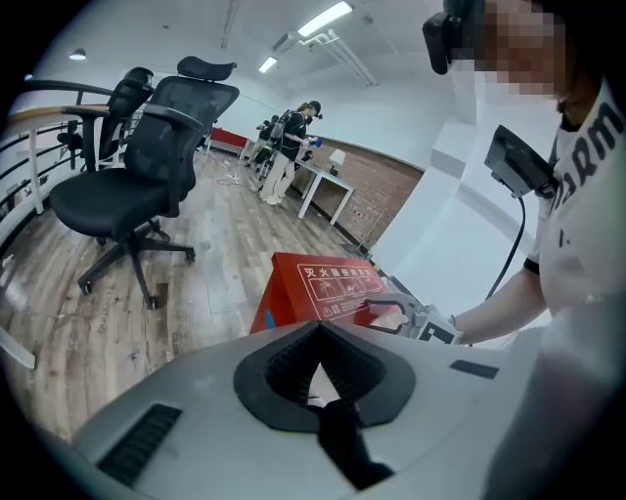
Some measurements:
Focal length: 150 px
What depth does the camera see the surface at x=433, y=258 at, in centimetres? 148.9
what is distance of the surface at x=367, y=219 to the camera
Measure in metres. 2.202
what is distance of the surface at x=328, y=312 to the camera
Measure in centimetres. 25.7
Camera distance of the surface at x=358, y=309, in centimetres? 31.1
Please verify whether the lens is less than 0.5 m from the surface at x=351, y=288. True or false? true
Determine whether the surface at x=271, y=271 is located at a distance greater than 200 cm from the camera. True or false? false
